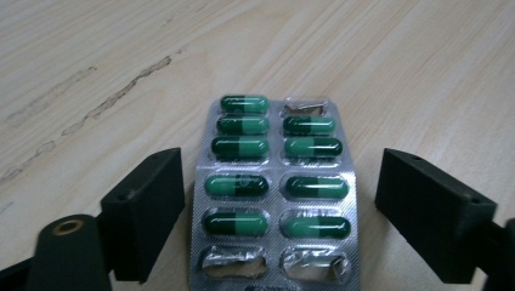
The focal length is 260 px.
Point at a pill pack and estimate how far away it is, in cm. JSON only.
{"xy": [273, 221], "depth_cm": 8.9}
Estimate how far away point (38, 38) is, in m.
0.140
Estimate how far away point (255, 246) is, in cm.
8.7
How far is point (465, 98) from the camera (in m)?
0.123
